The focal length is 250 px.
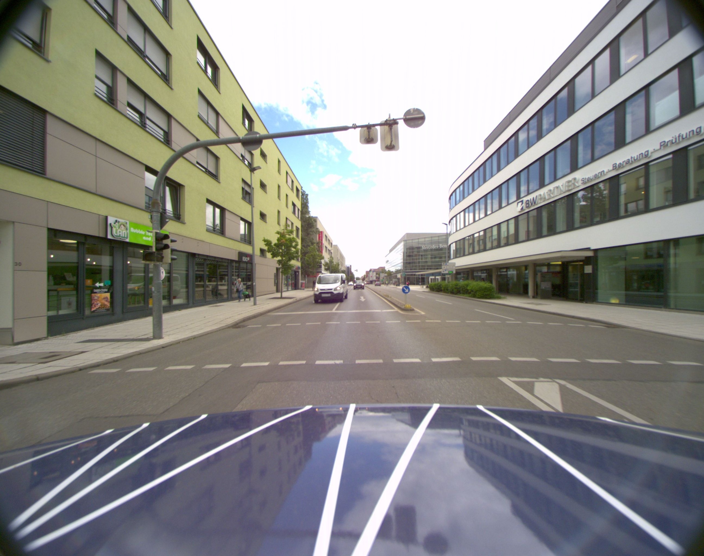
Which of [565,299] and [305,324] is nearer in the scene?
[305,324]

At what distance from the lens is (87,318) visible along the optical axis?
27.6 feet

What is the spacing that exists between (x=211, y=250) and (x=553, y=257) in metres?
20.7

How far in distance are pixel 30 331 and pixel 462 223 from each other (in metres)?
36.4

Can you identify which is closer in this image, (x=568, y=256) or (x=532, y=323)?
(x=532, y=323)

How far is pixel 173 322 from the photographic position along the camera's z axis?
9835mm

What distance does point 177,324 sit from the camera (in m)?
9.43

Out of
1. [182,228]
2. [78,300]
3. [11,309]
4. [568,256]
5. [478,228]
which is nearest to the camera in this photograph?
[11,309]

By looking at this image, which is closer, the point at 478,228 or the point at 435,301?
the point at 435,301

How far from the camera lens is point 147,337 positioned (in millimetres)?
7493

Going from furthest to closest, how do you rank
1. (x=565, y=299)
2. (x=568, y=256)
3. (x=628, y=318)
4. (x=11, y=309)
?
(x=565, y=299)
(x=568, y=256)
(x=628, y=318)
(x=11, y=309)

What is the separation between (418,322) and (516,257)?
17393mm

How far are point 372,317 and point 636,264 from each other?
42322 millimetres

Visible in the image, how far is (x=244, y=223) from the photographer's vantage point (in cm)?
1954

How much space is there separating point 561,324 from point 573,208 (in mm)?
11279

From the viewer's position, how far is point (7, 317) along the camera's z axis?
627 centimetres

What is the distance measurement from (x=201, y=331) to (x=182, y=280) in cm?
625

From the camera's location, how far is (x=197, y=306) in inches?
542

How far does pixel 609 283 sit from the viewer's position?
117 ft

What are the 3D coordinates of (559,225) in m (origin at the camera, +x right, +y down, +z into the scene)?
(14.23, -3.79, 17.04)

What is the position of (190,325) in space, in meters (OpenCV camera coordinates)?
(-6.13, 1.67, 9.29)

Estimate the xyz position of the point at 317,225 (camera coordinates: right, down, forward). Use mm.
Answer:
(-7712, -11774, 52401)

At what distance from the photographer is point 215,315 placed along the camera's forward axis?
448 inches
